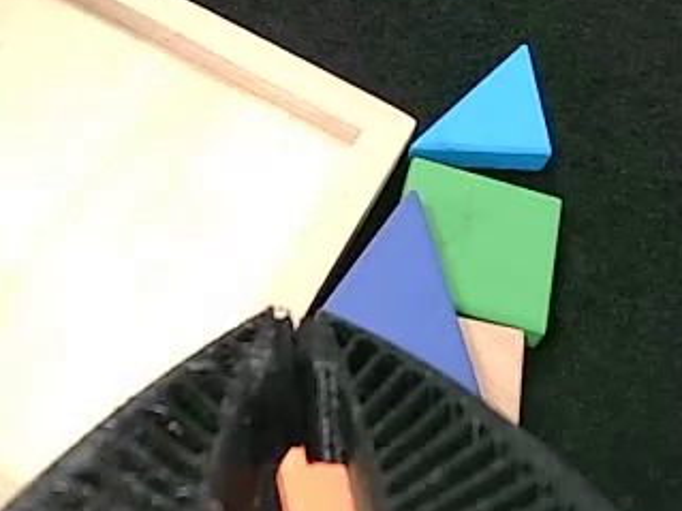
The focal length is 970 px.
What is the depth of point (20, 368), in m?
0.185
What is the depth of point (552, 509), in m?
0.092
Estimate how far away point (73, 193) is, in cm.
20.7
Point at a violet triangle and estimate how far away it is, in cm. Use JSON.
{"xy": [396, 287], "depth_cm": 20.0}
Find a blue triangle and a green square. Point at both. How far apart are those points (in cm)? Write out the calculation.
Blue triangle: pixel (492, 114), depth: about 22.7 cm
Green square: pixel (492, 246), depth: about 21.1 cm
Gap across the image: about 3.0 cm
Depth gap = 22.7 - 21.1 = 1.6 cm
Distance = sqrt(gap across the image^2 + depth gap^2) = sqrt(3.0^2 + 1.6^2) = 3.4 cm
